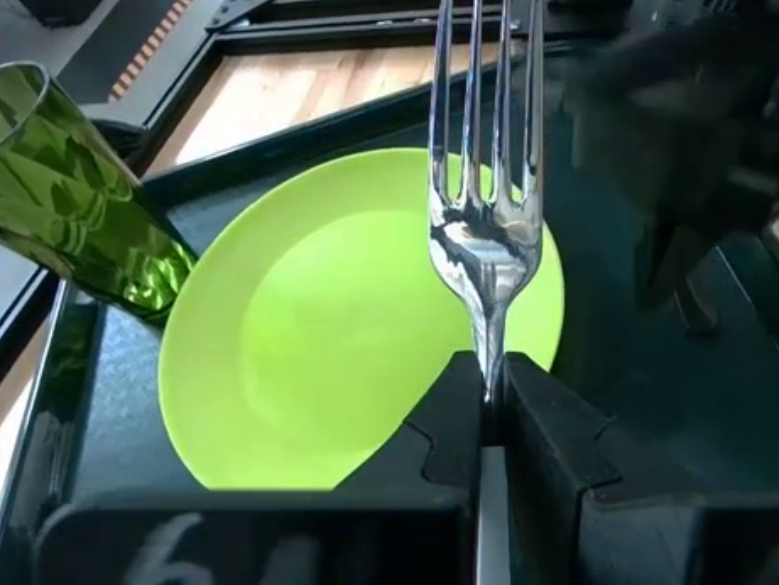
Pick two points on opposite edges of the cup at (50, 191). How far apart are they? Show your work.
Physical size ~ 8.1 cm
Edge pixels: (17, 253), (88, 122)
Apparent size = sqrt((88 - 17)**2 + (253 - 122)**2) = 149 px
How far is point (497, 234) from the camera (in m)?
0.108
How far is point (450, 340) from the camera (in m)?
0.311
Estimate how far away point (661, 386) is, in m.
0.275
